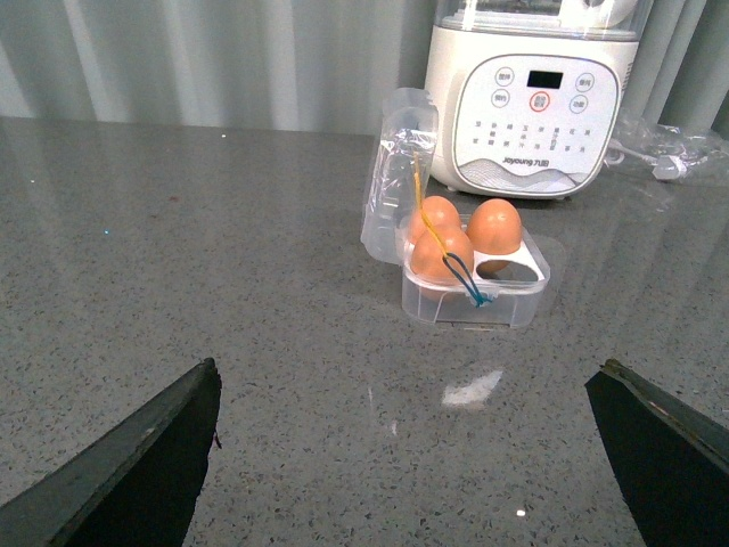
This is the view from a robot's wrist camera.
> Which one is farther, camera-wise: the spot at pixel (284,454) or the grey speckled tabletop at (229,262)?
The grey speckled tabletop at (229,262), by depth.
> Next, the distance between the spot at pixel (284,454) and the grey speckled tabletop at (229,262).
Estimated: 19.9 cm.
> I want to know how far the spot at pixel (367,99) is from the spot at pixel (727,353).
roughly 58.8 cm
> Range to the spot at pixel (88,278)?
It's roughly 35.2 cm from the lens.
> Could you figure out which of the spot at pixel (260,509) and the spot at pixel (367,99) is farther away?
The spot at pixel (367,99) is farther.
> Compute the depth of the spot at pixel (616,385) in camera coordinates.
That's 9.2 cm.
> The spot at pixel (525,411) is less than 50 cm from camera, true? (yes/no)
yes
